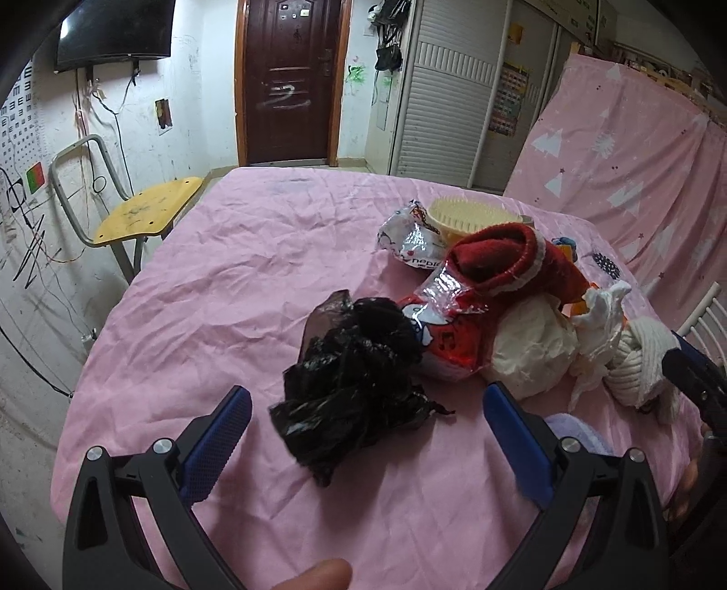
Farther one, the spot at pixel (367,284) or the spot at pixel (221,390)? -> the spot at pixel (367,284)
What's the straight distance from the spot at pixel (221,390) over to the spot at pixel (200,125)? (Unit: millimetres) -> 2482 mm
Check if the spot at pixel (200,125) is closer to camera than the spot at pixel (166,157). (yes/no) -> no
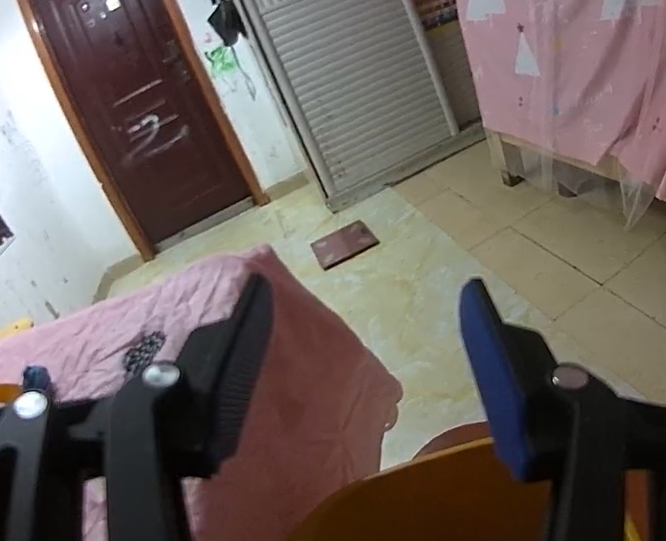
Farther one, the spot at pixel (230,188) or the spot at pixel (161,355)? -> the spot at pixel (230,188)
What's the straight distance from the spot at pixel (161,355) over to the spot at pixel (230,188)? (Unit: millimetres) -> 2547 mm
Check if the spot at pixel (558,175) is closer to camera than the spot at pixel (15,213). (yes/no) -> yes
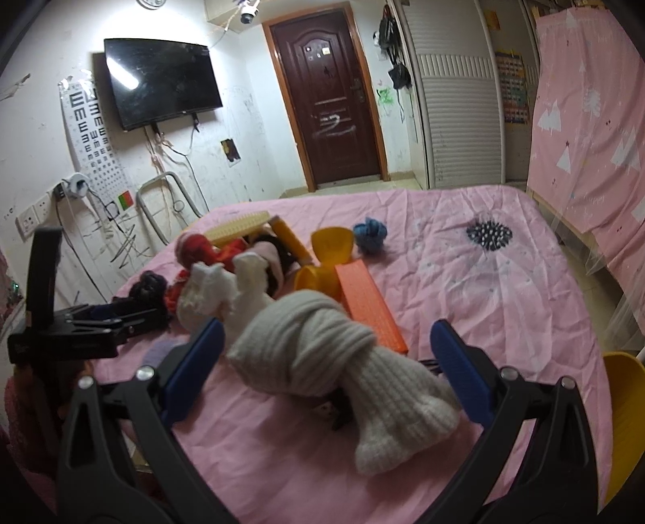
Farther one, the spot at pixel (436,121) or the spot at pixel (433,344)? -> the spot at pixel (436,121)
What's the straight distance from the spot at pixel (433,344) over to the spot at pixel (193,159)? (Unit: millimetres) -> 1616 mm
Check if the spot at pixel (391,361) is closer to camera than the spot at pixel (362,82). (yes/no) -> yes
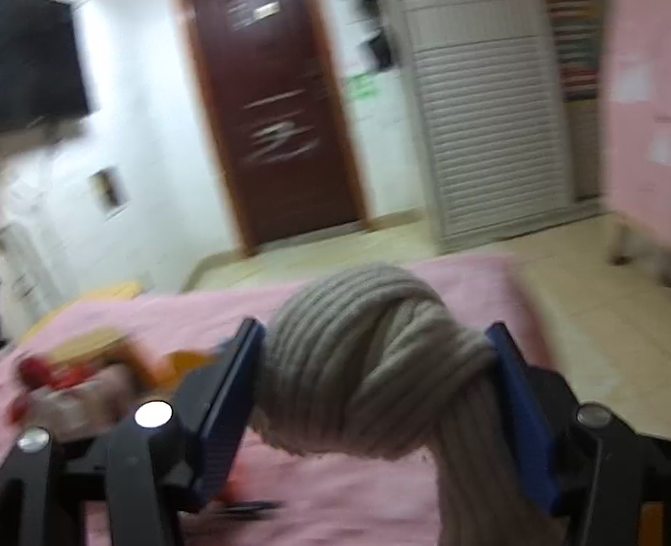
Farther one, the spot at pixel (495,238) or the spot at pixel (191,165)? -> the spot at pixel (191,165)
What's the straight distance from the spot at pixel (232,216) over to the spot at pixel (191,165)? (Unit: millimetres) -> 427 mm
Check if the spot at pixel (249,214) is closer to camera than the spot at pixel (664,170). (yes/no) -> no
